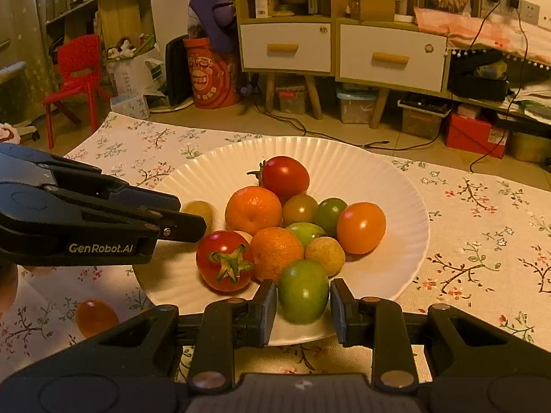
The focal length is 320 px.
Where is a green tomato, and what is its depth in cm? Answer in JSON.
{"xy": [303, 290], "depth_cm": 13.6}
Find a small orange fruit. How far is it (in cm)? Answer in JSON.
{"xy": [95, 316], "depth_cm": 17.1}
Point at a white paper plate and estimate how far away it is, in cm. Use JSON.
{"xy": [390, 187], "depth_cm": 24.6}
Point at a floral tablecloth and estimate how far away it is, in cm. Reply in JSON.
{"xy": [519, 263], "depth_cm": 21.3}
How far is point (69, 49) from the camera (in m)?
1.18
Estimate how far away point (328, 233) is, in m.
0.23
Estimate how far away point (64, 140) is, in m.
1.28
